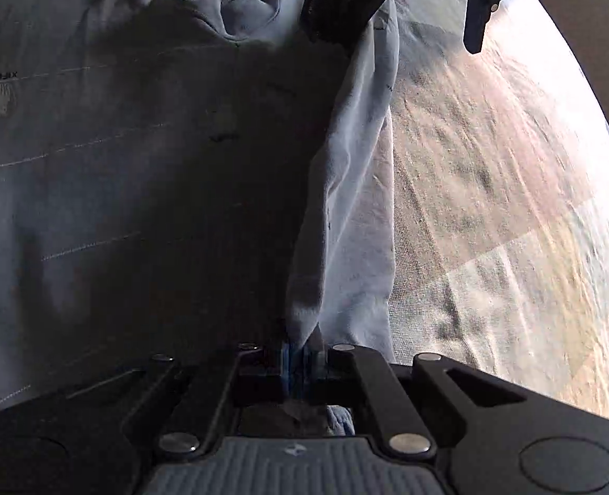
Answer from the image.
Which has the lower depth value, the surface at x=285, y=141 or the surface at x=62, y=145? The surface at x=62, y=145
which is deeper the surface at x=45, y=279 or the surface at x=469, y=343 The surface at x=469, y=343
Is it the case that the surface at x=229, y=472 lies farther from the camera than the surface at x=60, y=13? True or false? False
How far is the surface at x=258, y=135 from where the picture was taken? About 7.8 inches
